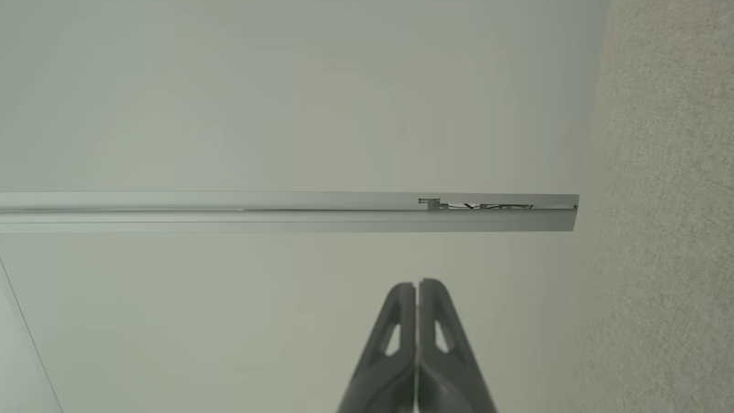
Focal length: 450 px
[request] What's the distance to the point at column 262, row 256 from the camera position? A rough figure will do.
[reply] It's 31 in away.
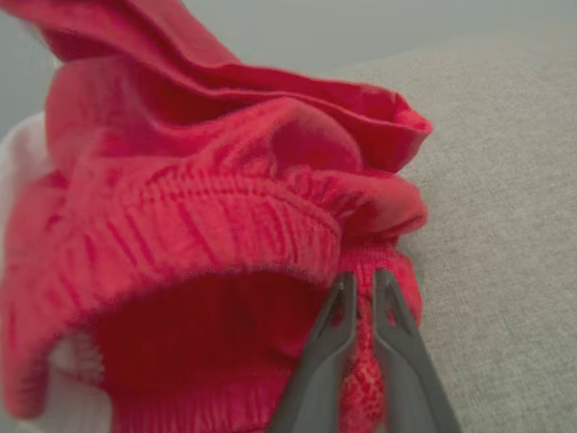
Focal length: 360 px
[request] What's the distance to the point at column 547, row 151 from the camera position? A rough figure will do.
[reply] It's 7 in away.
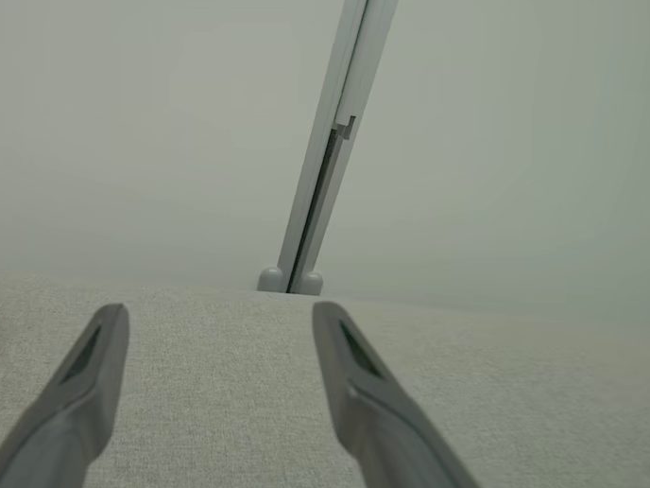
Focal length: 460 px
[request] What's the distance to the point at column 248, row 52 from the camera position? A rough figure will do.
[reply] It's 25 in away.
